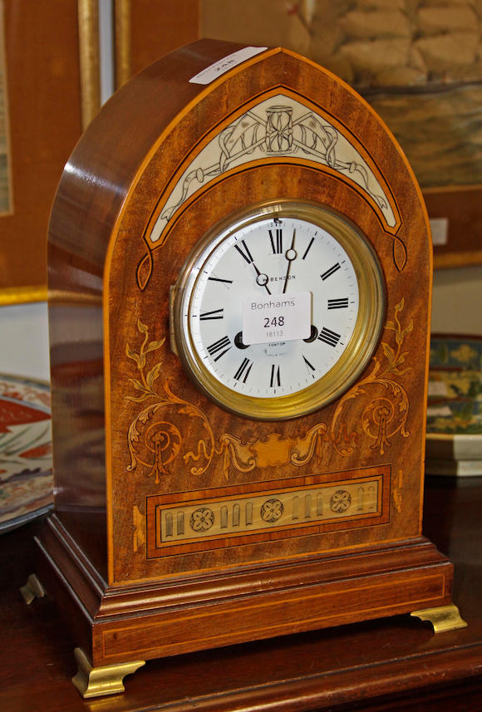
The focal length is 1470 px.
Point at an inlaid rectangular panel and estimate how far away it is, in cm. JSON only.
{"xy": [265, 511], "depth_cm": 81.1}
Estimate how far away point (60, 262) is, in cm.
81.6
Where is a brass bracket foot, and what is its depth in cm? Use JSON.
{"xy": [100, 675], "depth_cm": 78.2}
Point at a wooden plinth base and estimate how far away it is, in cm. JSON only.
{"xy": [236, 599], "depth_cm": 80.4}
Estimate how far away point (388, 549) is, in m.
0.843
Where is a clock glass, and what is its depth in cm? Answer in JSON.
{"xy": [277, 309], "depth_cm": 78.3}
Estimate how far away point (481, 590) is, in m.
0.885
